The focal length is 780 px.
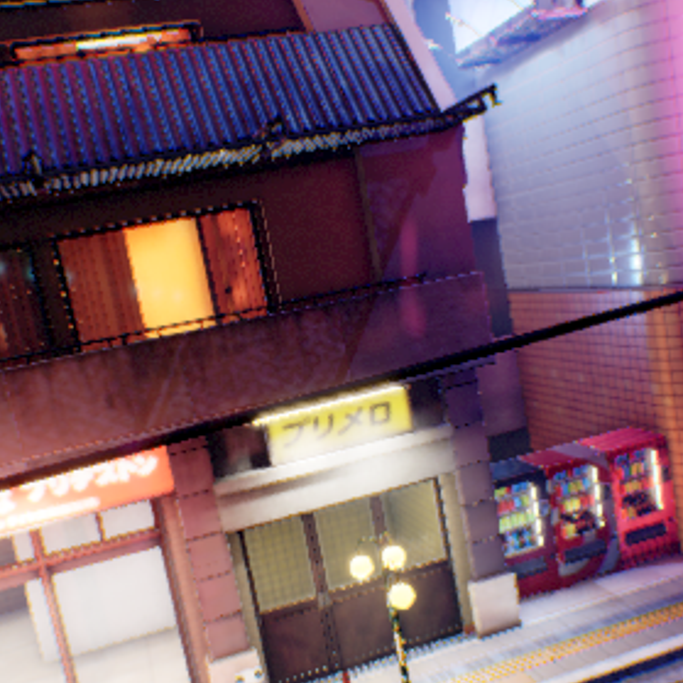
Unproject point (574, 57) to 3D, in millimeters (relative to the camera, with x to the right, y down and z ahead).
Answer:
(3814, -4678, 13548)

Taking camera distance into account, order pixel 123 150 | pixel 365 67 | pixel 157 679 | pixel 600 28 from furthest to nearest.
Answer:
pixel 600 28 → pixel 157 679 → pixel 365 67 → pixel 123 150

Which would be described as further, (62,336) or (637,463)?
(637,463)

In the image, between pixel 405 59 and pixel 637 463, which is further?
pixel 637 463

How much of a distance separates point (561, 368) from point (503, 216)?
340 centimetres

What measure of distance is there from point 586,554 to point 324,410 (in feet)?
17.5

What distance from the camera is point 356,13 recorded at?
1098 cm

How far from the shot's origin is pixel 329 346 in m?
9.77

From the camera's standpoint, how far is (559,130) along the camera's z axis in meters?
14.3

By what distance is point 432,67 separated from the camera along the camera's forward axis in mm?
10506

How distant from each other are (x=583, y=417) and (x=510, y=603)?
15.7ft

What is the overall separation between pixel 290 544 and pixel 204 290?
527cm

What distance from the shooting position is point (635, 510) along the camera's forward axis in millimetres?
13239

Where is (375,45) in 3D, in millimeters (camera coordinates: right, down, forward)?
(420, -3916, 10698)

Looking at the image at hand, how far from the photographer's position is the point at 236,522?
1040 cm

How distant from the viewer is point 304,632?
1102cm

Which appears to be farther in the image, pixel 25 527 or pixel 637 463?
pixel 637 463

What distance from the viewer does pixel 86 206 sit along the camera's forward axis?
10.0 metres

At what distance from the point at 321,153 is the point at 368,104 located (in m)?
0.83

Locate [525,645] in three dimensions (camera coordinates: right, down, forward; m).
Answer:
(2.61, 4.40, 11.26)

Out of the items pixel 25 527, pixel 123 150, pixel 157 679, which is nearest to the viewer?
pixel 123 150

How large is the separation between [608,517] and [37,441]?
9.04 m

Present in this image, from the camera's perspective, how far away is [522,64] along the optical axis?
589 inches
